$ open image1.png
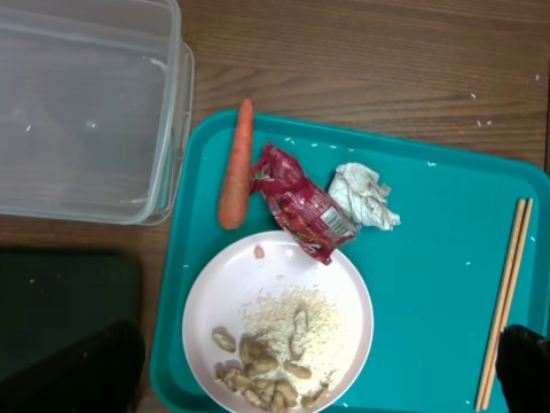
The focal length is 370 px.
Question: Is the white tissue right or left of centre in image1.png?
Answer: right

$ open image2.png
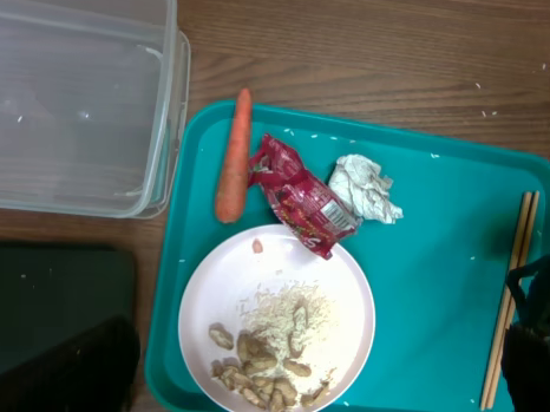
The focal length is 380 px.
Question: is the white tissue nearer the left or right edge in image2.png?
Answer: right

